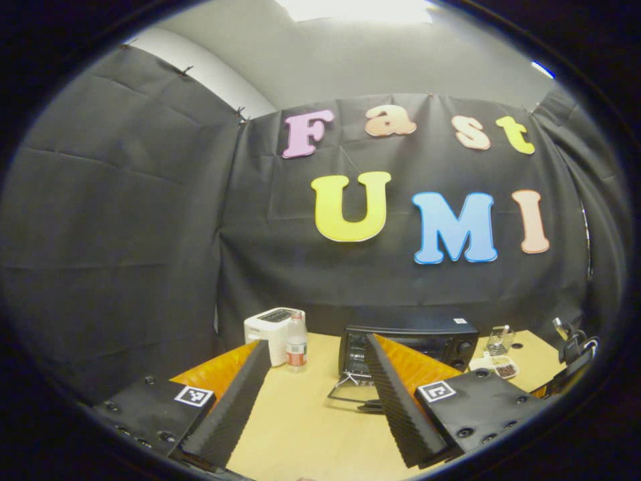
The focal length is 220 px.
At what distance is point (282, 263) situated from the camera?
3.095ft

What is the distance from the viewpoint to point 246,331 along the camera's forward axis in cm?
57.8

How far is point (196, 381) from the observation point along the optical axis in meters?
0.071

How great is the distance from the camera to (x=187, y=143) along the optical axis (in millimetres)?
842

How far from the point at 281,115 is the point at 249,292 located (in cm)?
122.0

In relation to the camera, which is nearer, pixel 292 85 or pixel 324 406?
pixel 324 406

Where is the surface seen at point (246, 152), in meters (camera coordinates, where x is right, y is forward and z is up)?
(-0.446, 1.155, 0.616)

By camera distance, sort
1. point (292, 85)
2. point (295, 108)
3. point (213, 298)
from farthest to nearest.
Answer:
point (292, 85)
point (295, 108)
point (213, 298)

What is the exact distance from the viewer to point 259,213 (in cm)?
102.8

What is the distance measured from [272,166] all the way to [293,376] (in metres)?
1.084

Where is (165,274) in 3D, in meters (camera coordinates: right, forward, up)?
(-0.638, 0.706, -0.160)

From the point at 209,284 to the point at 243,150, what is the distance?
924 mm

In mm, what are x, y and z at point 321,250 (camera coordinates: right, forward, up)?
(4, 899, -46)

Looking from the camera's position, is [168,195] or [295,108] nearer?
[168,195]

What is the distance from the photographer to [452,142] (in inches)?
30.20

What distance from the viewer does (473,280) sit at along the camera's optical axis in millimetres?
677

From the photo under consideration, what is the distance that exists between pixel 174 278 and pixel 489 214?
1.365 metres

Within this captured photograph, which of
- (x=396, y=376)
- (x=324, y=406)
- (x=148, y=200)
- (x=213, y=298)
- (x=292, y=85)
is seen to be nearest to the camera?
(x=396, y=376)

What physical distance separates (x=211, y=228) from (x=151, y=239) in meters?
0.346

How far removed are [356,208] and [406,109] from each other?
27.58 inches

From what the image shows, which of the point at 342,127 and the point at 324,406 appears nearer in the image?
the point at 324,406

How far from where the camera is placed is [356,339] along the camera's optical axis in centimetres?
48.4

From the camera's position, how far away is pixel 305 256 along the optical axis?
91.5cm
